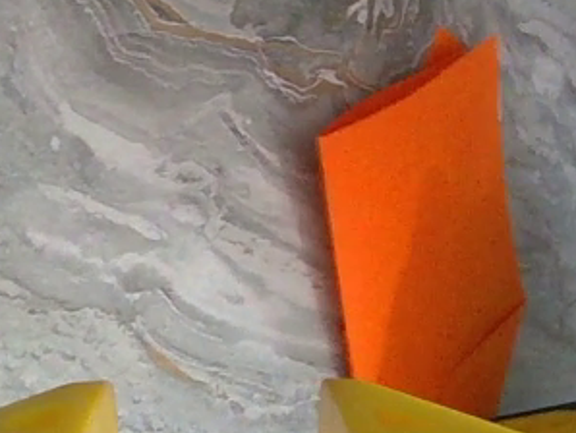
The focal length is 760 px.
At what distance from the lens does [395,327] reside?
228 millimetres

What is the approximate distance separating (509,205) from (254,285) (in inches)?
4.79

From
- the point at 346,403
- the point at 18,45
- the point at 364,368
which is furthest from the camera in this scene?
the point at 364,368

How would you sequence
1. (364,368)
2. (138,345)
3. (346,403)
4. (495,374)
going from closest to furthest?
1. (346,403)
2. (138,345)
3. (364,368)
4. (495,374)

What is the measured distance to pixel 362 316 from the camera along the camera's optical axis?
0.216 metres

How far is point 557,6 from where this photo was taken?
0.956 ft

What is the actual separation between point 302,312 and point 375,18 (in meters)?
0.086

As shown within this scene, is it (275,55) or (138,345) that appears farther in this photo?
(275,55)

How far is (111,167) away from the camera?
16.2cm

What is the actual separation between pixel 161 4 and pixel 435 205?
108 millimetres

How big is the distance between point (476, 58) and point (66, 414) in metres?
0.197

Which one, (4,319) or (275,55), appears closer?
(4,319)

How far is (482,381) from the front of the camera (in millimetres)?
273

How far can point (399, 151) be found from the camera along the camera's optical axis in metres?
0.216

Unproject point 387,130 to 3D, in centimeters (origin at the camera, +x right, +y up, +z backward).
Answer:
(2.7, 2.4, -21.1)

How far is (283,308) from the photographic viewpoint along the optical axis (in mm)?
204

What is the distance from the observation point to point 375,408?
0.084 m

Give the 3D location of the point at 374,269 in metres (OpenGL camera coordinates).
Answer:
(0.023, -0.014, -0.216)

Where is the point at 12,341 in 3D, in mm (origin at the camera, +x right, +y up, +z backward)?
(-56, -25, -151)

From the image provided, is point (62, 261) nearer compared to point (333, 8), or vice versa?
point (62, 261)

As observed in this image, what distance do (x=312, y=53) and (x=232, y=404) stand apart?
0.093 meters

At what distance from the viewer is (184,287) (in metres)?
0.181

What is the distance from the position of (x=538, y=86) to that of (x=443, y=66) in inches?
2.67
